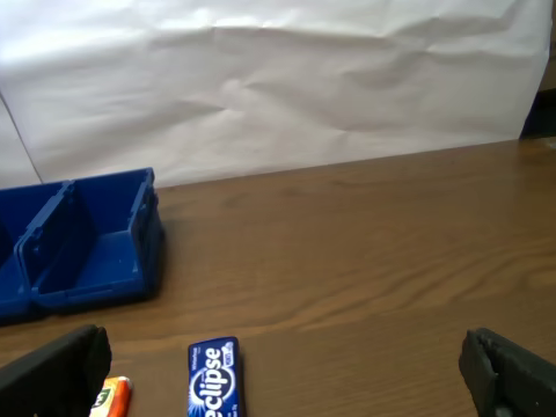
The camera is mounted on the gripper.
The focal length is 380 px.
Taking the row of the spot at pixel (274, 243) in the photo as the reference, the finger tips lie below it.
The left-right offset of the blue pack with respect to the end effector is 5.5 centimeters to the left.
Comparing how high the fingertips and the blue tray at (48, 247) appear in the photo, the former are lower.
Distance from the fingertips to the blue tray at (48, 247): 35.6 centimeters.
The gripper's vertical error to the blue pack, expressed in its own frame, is 15.5 centimeters down.
